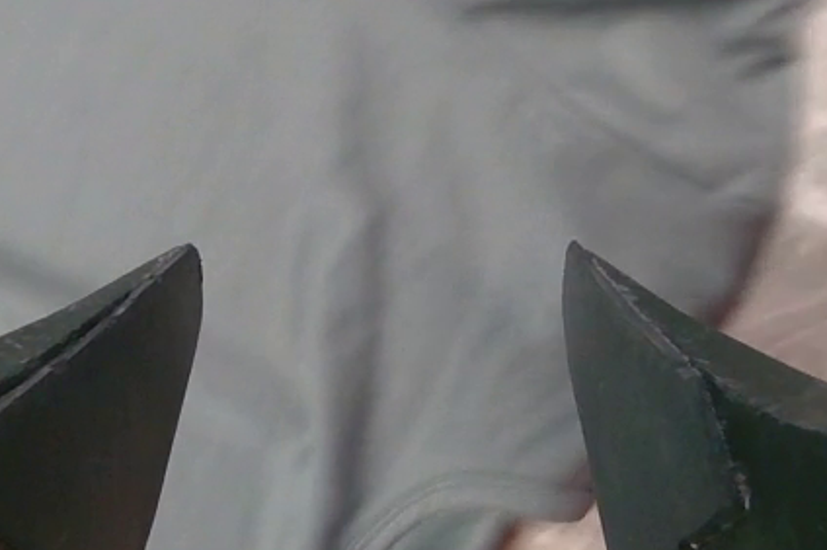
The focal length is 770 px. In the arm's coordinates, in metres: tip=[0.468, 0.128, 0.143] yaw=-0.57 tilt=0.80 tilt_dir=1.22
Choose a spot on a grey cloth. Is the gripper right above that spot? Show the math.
Grey cloth: at (88, 32)
Going straight down, the gripper lands at: (474, 186)
Gap right in the image ≈ -0.153 m
Gap up in the image ≈ 0.057 m
Image right, in the arm's axes = (cos(yaw), sin(yaw)) = (cos(-0.57), sin(-0.57)) = (0.842, -0.540)
Image up, in the arm's axes = (-sin(yaw), cos(yaw)) = (0.540, 0.842)
Move = gap right × image right + gap up × image up = -0.153 × (0.842, -0.540) + 0.057 × (0.540, 0.842) = (-0.098, 0.131) m
Goal = tip + move = (0.468, 0.128) + (-0.098, 0.131) = (0.370, 0.259) m
Length of the move = √((-0.098)² + 0.131²) = 0.164 m
Lined up (within 0.02 m)? 0.164 ≥ 0.02, so no
